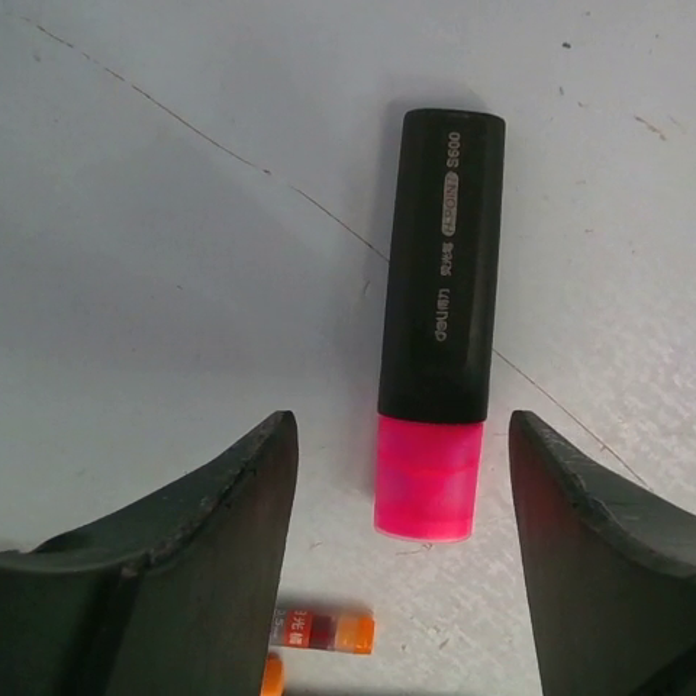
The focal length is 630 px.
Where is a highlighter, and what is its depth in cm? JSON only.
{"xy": [448, 177], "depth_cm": 14.2}
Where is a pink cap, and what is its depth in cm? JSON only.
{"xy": [428, 464], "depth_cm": 15.3}
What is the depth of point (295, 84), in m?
0.150
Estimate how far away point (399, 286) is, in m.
0.148
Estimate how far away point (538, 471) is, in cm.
11.1
